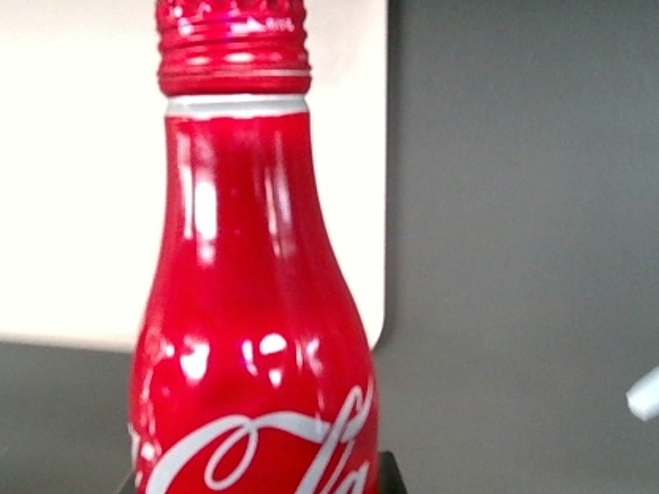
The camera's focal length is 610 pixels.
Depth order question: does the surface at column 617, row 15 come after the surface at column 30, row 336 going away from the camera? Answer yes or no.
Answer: no
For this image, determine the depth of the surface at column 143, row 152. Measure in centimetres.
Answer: 39.0 cm
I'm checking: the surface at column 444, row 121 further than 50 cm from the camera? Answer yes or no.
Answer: no
